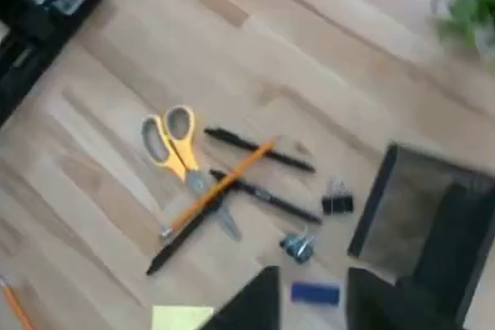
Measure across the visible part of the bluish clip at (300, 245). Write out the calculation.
Real span: about 3.4 cm
Edge pixels: (289, 234), (311, 257)
Apparent span = sqrt((311 - 289)^2 + (257 - 234)^2) = 32 px
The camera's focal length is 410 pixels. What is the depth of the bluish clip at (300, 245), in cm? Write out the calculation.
Depth = focal length * real span / apparent span = 410 * 3.4 / 32 = 43.6 cm
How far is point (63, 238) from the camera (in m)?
0.520
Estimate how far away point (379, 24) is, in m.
0.463
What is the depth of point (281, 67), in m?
0.483
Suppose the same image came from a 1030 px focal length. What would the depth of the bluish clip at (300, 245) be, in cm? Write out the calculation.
Depth = focal length * real span / apparent span = 1030 * 3.4 / 32 = 109.4 cm
